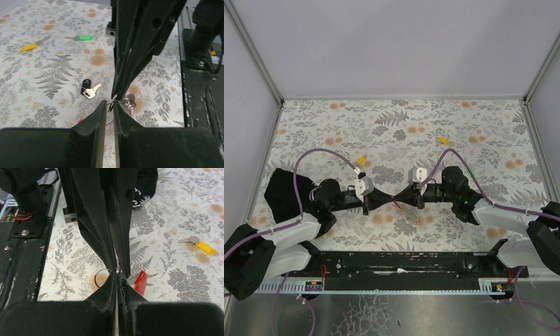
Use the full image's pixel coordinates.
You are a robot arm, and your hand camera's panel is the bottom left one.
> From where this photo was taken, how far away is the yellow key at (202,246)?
It's 35.6 cm away.
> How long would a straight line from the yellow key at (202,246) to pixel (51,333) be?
It comes to 39.7 cm.
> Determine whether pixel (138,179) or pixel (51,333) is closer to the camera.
I'd say pixel (51,333).
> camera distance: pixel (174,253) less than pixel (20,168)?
no
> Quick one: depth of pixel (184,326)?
Maybe 3.0 cm.
